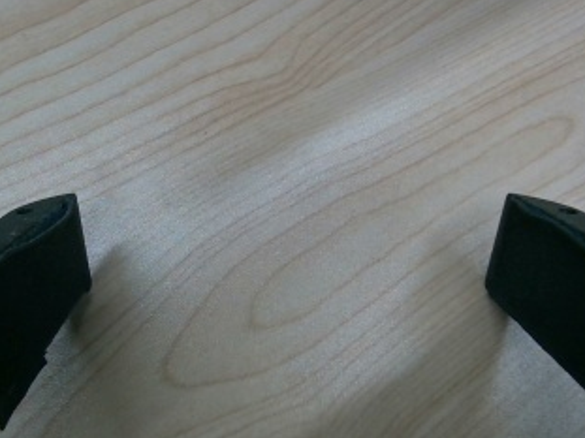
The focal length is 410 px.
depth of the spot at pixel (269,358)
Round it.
11 cm
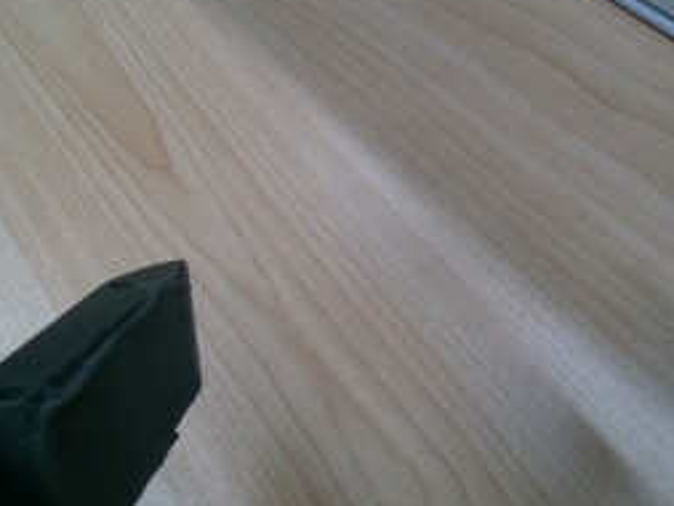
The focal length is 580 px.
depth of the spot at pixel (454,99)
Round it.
16 cm
